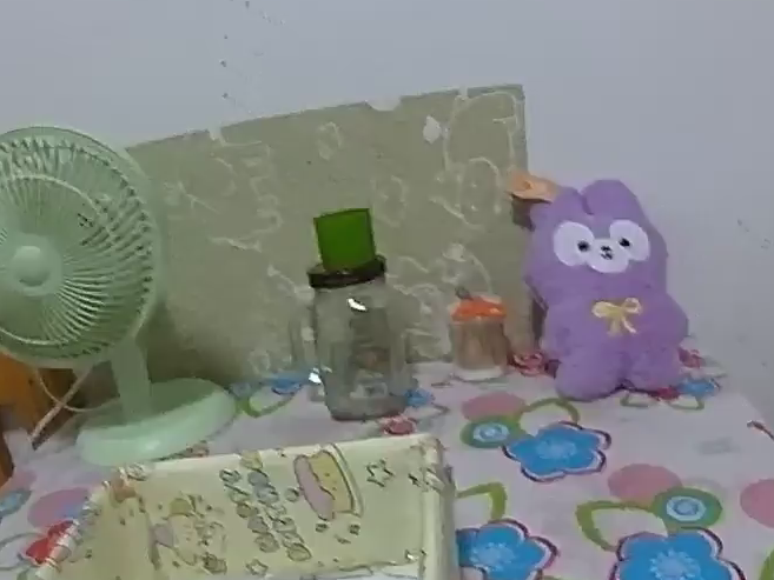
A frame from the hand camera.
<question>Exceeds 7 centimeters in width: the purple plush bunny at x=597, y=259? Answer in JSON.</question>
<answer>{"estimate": true}</answer>
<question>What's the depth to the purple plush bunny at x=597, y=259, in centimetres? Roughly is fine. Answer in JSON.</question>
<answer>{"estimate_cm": 64}</answer>
